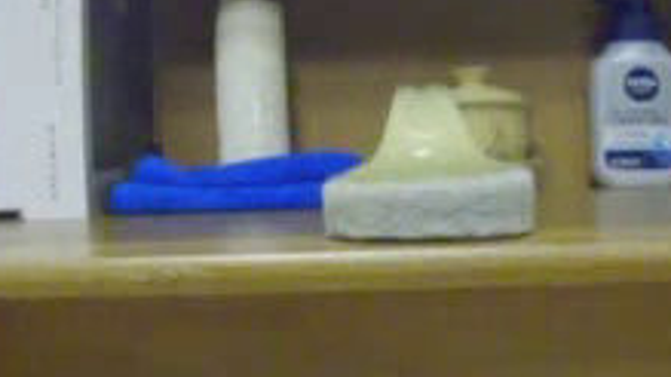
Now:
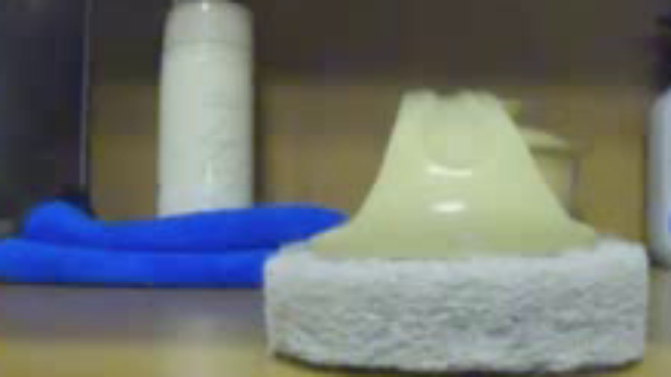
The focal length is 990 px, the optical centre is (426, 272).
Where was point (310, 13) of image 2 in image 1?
[324, 7]
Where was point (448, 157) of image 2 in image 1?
[424, 129]
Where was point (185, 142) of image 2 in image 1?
[237, 108]
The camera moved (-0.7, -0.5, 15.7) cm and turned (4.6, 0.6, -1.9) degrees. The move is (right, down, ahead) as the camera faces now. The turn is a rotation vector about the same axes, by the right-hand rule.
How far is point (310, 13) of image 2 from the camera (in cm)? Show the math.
In image 1: (324, 7)
Lens distortion: too large to triangulate
Depth by eye ≈ 48.1 cm
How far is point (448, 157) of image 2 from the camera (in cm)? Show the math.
In image 1: (424, 129)
Lens distortion: too large to triangulate
Depth by eye ≈ 17.9 cm
